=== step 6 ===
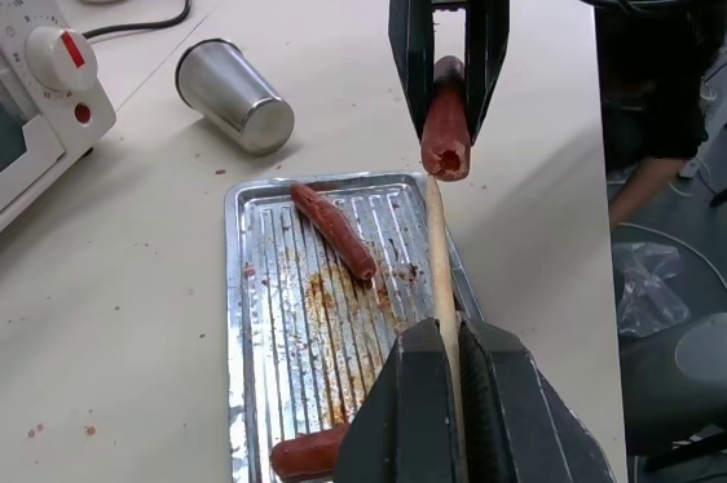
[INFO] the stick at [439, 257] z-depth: 12 cm
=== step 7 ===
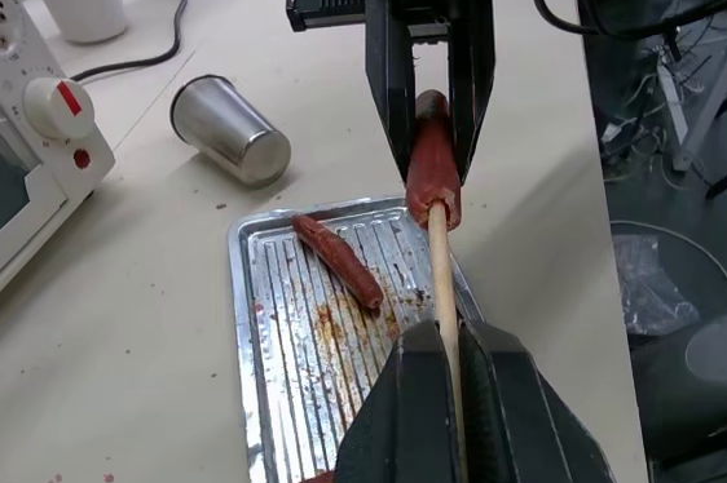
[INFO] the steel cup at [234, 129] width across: 5 cm
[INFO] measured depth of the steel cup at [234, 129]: 36 cm
